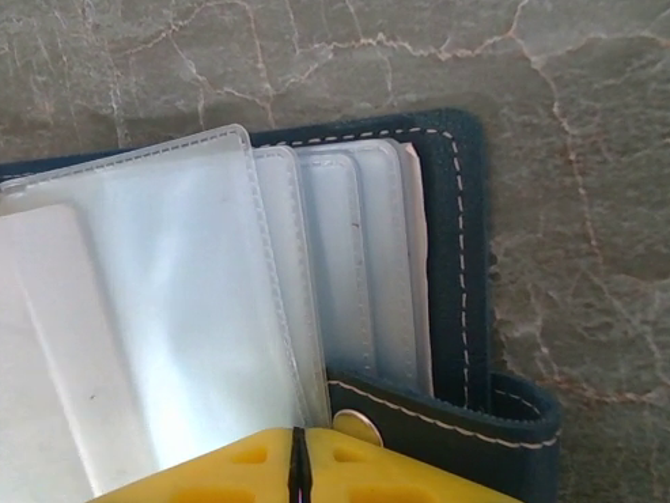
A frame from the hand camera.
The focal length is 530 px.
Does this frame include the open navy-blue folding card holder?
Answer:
yep
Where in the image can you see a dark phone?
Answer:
The camera can't see the dark phone from here.
